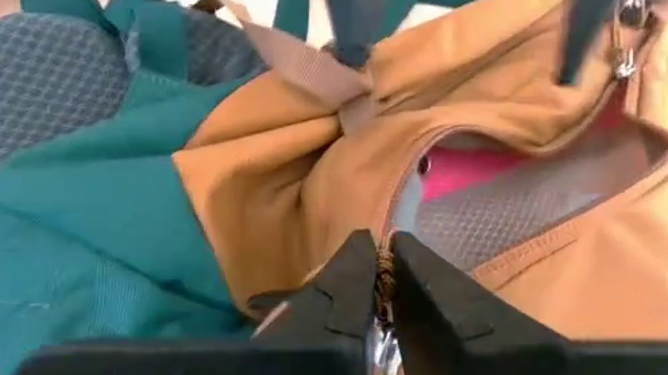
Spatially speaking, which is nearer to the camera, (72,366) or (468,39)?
(72,366)

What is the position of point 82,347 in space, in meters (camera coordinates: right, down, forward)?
(-0.020, 0.013, 0.035)

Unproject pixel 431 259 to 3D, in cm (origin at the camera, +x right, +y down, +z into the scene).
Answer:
(1.9, 1.4, 8.6)

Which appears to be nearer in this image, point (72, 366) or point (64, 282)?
point (72, 366)

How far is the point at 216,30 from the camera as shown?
0.229 meters

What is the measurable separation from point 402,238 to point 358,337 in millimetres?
43

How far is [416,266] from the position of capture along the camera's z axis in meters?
0.083

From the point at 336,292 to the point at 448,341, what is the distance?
19 mm

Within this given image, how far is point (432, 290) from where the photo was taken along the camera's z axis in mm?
73

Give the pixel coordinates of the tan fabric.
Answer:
[277, 190]

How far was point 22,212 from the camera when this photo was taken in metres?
0.146

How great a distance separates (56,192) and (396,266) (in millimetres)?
123

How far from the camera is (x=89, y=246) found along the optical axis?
0.487ft

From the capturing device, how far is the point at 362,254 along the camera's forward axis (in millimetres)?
89

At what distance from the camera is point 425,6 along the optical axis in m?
0.320

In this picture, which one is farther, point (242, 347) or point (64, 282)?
point (64, 282)

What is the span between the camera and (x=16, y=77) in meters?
0.191

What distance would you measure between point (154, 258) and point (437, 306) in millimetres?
114
